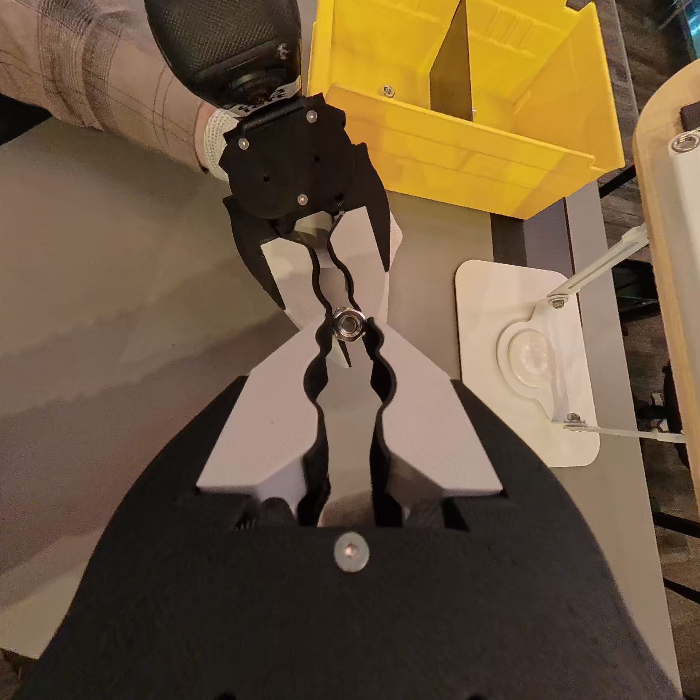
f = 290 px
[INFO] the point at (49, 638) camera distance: 19.4 cm
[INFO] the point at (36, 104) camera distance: 23.3 cm
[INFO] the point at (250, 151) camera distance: 16.3 cm
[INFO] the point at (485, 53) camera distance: 35.8 cm
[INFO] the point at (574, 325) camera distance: 35.2 cm
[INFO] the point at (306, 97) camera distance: 15.9 cm
